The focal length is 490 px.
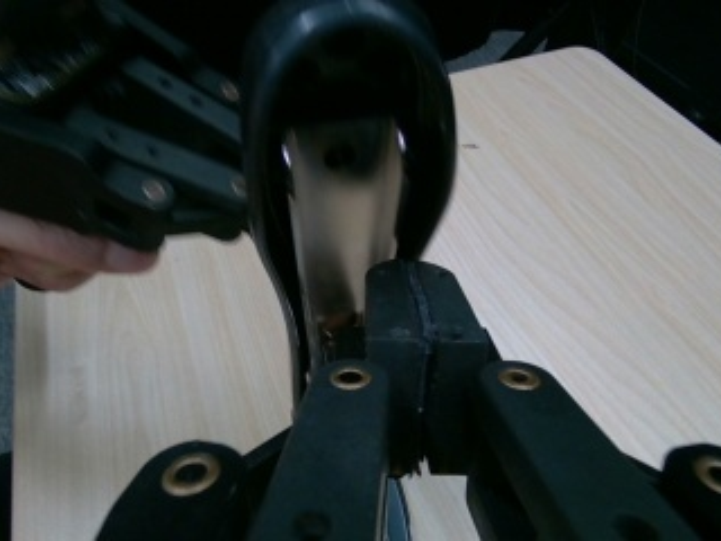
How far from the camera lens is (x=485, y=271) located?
0.357 meters

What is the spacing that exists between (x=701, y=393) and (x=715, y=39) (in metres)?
1.306

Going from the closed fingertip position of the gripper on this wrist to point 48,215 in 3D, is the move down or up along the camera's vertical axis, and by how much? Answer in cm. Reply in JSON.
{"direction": "up", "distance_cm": 2.3}

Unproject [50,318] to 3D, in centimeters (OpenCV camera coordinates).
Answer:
(-21.2, 3.3, 33.2)

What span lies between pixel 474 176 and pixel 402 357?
360 millimetres

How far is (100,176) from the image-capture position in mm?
115

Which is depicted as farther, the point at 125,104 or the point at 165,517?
the point at 125,104

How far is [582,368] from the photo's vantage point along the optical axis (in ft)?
1.020

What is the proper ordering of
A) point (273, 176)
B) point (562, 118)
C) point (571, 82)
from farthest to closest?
point (571, 82)
point (562, 118)
point (273, 176)

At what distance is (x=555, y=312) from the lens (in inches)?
13.22

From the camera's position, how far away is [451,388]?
7.9cm

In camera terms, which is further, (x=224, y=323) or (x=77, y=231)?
(x=224, y=323)

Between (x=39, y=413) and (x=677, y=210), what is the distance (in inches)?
18.82

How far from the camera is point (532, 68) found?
20.06 inches

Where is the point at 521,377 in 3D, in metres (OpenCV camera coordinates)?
(0.024, 0.016, 0.073)

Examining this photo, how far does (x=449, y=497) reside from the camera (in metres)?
0.266

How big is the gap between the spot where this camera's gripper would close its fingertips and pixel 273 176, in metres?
0.043

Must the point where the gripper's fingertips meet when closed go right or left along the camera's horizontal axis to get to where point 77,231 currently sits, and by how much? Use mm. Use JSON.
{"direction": "left", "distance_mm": 83}

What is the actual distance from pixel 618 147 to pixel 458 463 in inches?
17.25

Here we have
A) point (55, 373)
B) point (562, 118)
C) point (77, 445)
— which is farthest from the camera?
point (562, 118)

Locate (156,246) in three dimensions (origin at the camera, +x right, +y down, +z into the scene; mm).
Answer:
(-56, -6, 134)

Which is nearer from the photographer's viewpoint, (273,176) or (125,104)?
(273,176)

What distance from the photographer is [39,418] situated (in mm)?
291

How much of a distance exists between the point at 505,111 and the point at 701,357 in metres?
0.271

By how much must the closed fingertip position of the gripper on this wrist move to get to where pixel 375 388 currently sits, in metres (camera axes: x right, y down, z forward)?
(-0.007, 0.008, -0.043)

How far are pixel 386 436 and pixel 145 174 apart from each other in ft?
0.316

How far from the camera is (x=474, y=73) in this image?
504 mm
